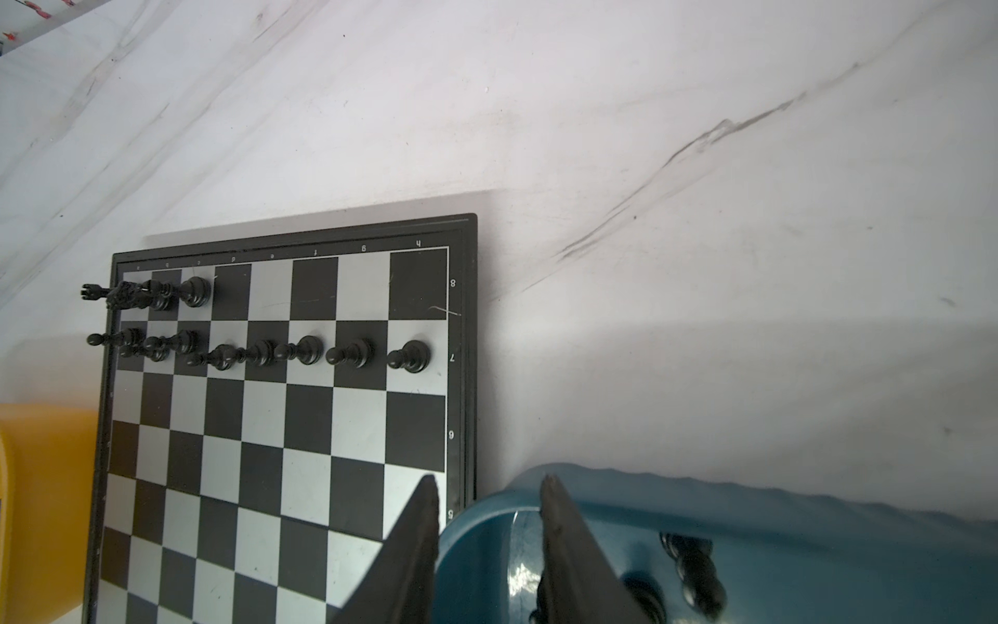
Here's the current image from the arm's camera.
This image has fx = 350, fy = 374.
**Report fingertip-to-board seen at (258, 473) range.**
about 19.0 cm

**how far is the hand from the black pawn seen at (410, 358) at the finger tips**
about 8.6 cm

